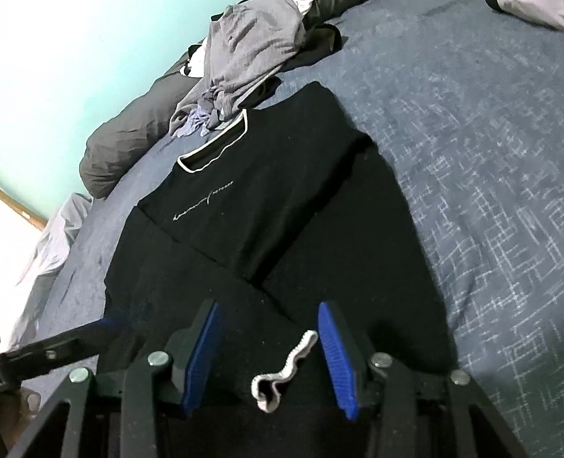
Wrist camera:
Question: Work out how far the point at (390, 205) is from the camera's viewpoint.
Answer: approximately 188 mm

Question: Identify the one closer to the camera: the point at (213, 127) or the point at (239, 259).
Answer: the point at (239, 259)

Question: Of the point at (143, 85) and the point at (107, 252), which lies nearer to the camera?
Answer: the point at (107, 252)

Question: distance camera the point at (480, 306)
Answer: approximately 111 mm

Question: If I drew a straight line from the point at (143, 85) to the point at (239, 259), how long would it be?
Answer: approximately 1205 mm

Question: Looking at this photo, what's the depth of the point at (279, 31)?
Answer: approximately 556 mm

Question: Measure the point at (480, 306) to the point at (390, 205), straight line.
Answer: approximately 99 mm

